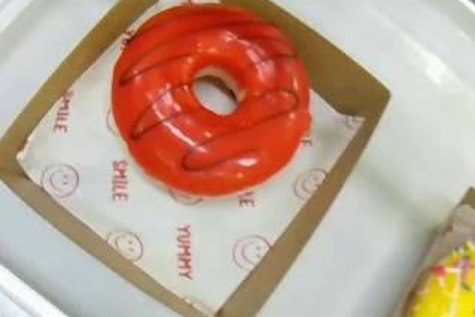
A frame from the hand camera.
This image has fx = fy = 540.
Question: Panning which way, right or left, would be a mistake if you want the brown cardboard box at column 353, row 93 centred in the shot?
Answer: Left.

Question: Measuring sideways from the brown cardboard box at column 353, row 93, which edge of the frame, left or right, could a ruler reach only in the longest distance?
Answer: Left.

